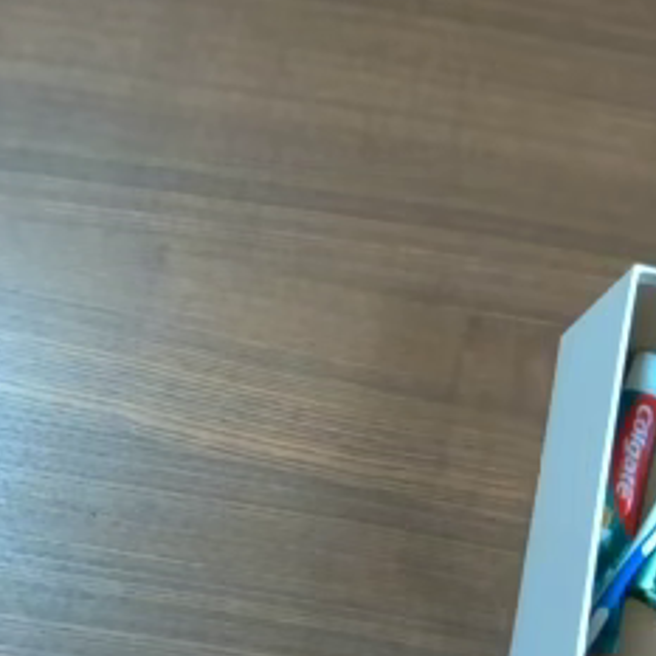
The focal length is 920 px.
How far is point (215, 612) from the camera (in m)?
0.426
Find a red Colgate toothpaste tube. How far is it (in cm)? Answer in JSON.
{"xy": [643, 389], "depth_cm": 45.4}
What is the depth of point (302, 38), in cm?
54.4
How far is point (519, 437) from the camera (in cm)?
46.4
